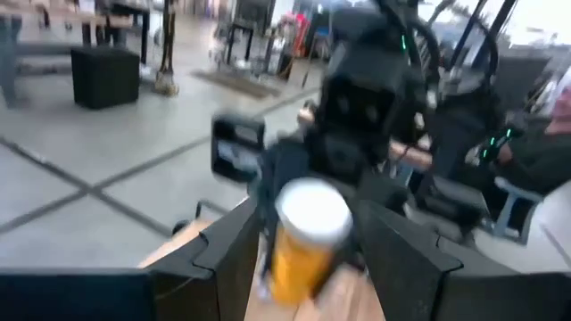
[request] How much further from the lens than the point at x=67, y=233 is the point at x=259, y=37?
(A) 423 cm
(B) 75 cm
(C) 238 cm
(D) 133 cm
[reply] A
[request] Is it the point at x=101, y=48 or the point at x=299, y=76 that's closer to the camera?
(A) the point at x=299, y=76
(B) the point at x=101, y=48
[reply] B
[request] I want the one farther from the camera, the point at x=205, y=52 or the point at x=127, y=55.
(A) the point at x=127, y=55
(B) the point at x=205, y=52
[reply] B
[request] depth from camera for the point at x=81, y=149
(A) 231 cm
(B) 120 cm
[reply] A
